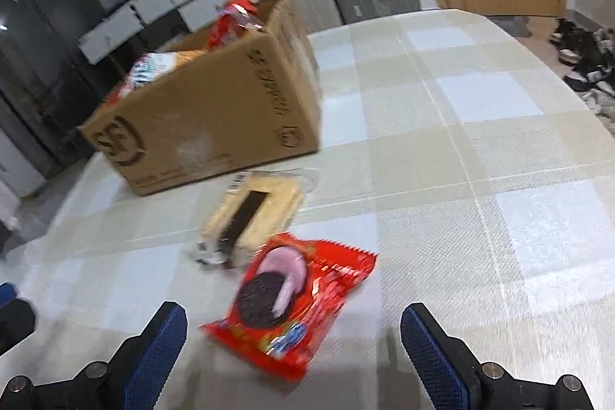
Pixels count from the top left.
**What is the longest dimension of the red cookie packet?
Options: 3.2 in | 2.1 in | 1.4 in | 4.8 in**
3.2 in

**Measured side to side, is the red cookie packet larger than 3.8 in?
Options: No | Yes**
No

